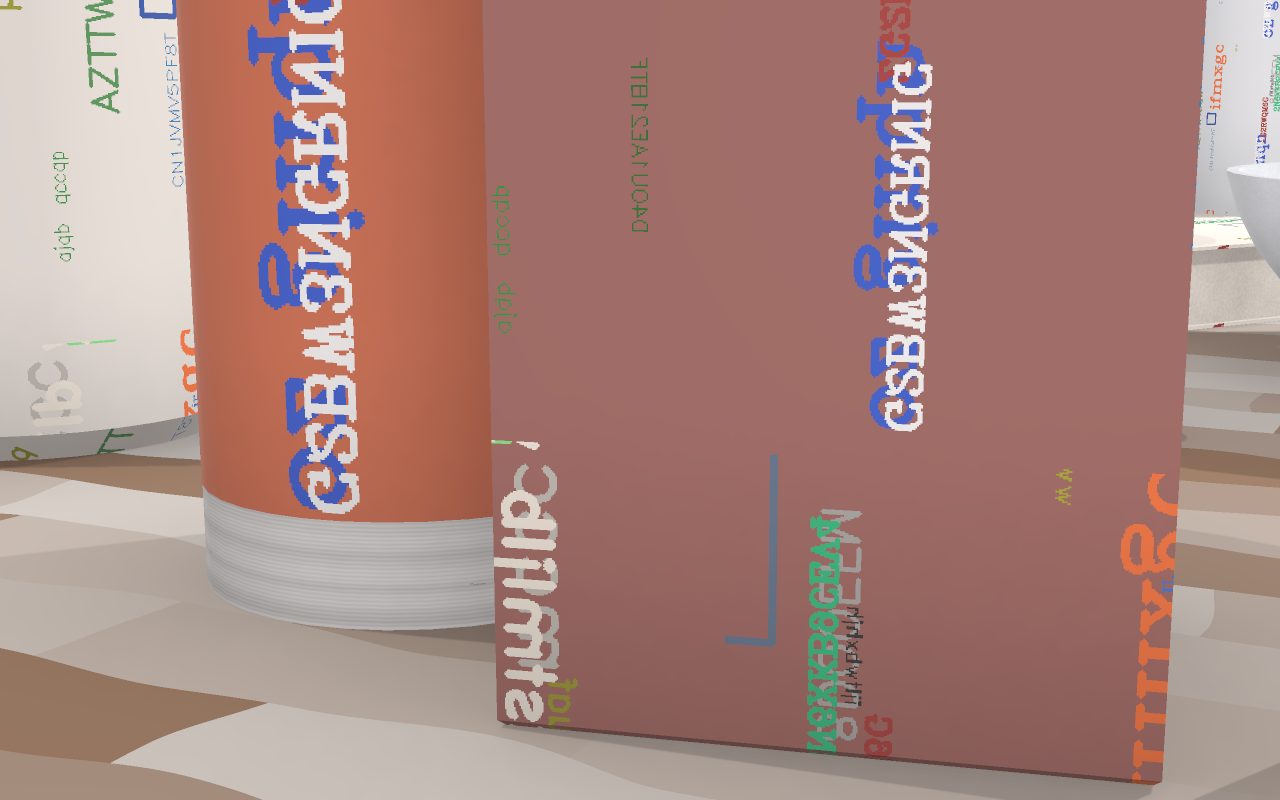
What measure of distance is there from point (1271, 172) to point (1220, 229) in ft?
0.247

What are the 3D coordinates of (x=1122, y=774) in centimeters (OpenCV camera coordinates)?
(5.0, 3.9, 17.6)

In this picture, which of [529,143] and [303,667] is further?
[303,667]

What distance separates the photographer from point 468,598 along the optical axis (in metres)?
0.228

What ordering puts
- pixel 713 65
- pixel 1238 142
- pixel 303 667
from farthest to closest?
pixel 1238 142 > pixel 303 667 > pixel 713 65

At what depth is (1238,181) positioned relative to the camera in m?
0.426

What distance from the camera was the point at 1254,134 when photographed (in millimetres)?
602

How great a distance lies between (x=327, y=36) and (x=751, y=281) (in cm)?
7.1

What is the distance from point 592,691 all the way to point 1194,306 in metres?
0.356

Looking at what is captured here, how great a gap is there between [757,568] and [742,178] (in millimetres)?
42

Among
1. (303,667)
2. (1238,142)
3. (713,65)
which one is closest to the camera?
(713,65)

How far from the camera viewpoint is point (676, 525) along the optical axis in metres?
0.183

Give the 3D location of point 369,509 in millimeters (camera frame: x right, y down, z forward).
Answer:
(-36, 15, 224)

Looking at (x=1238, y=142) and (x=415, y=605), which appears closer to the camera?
(x=415, y=605)

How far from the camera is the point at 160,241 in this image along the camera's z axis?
0.333 m

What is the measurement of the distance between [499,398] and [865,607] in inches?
1.80

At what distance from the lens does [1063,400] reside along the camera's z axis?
0.560 feet

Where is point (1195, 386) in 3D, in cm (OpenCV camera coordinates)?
(13.3, -0.3, 40.5)

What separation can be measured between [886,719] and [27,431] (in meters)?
0.204

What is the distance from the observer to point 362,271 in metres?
0.218

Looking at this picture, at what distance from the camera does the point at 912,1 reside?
0.549 feet

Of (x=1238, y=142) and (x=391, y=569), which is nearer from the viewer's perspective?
(x=391, y=569)

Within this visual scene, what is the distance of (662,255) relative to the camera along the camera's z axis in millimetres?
178
